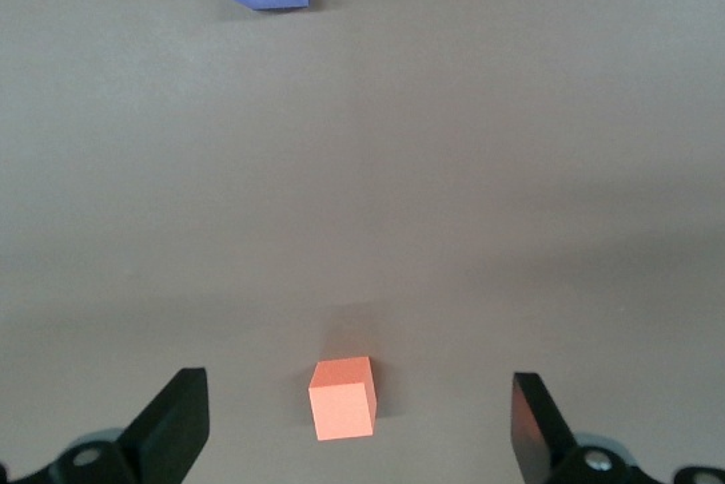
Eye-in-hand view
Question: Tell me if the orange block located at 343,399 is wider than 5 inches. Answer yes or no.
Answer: no

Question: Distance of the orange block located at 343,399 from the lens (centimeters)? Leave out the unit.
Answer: 54.5

